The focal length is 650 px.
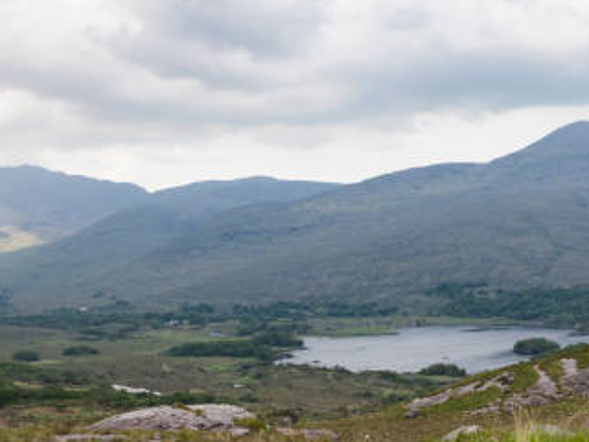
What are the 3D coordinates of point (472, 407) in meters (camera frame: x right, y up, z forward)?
(9.91, -10.36, 35.57)

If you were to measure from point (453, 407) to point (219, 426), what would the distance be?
1325cm

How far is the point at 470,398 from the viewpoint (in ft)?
122

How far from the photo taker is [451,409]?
118 ft

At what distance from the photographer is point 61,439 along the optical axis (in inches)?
1045

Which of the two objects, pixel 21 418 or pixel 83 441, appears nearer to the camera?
pixel 83 441

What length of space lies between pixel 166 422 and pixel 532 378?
68.5 ft

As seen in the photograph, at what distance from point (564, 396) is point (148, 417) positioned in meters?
20.9

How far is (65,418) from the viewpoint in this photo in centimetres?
5002

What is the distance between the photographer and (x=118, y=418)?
3250cm

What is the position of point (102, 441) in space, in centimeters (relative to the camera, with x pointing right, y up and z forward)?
(-696, -811, 2537)

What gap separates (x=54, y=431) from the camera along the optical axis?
1150 inches

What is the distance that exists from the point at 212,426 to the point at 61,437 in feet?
23.7

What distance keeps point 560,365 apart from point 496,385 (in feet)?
13.4

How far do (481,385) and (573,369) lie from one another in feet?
18.4

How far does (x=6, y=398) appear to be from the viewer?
255 feet

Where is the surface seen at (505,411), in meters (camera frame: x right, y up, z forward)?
(10.81, -9.74, 32.58)

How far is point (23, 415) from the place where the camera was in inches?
2278

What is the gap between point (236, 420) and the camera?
111 ft
